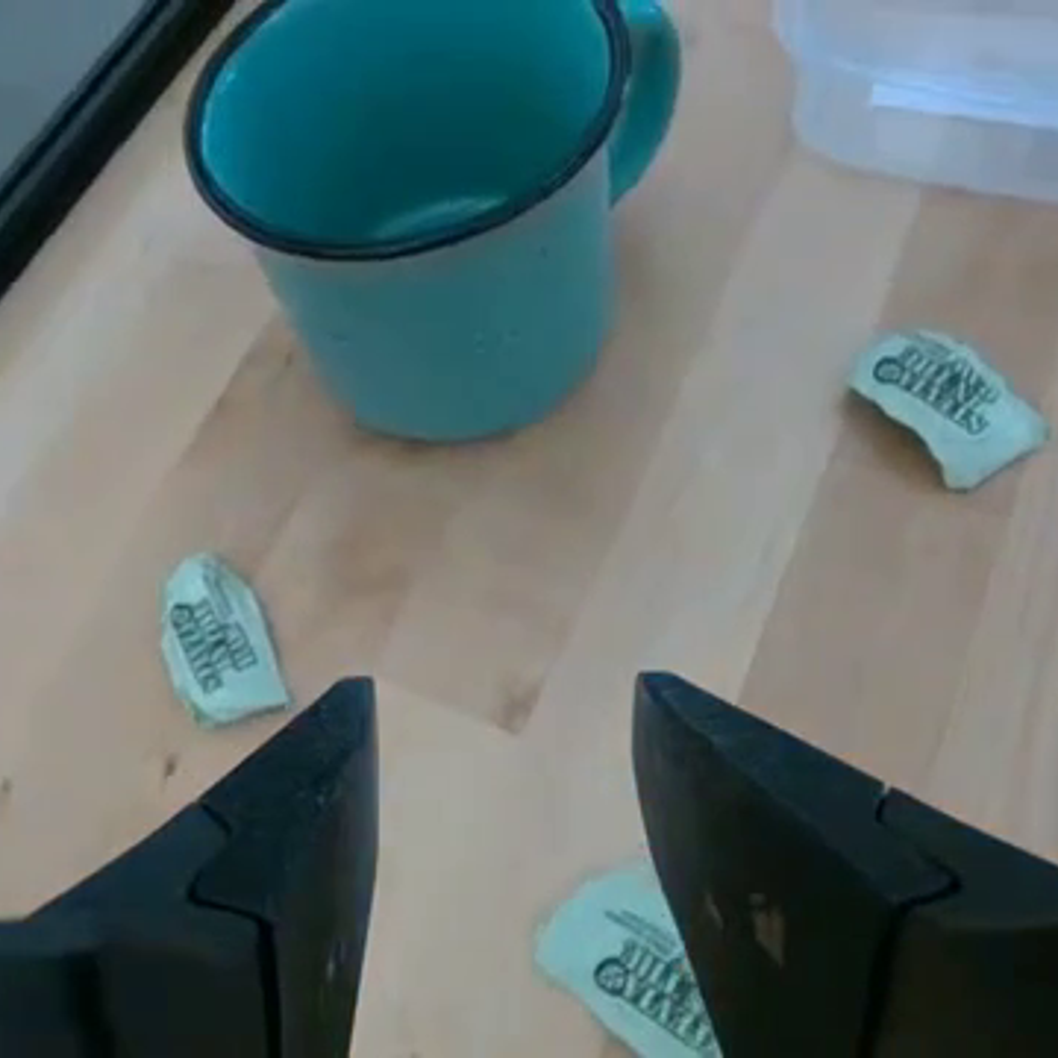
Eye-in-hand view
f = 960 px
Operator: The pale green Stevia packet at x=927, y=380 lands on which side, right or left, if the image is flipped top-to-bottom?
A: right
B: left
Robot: A: right
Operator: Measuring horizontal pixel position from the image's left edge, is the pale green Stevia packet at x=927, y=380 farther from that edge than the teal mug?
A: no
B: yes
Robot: B: yes
